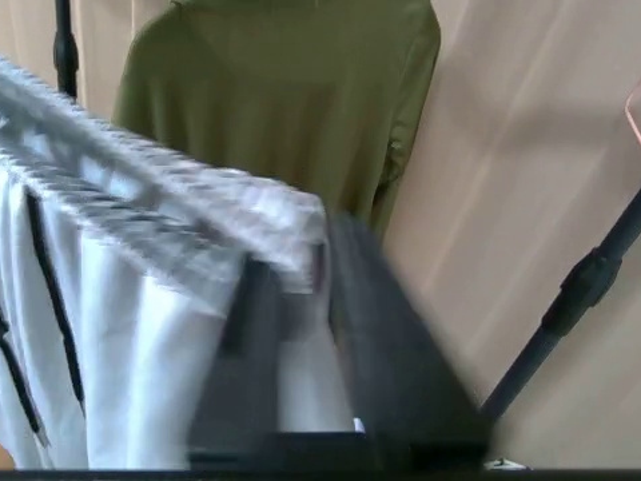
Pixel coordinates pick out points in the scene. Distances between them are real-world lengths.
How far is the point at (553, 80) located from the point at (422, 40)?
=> Approximately 6.5 inches.
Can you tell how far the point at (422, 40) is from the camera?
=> Approximately 22.3 inches.
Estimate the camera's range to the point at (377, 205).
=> Approximately 27.7 inches.
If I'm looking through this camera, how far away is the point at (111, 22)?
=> Approximately 26.7 inches.
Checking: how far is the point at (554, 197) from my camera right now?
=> Approximately 24.6 inches.
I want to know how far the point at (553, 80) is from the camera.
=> Approximately 21.7 inches.
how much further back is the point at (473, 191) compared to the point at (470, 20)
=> Approximately 4.5 inches.
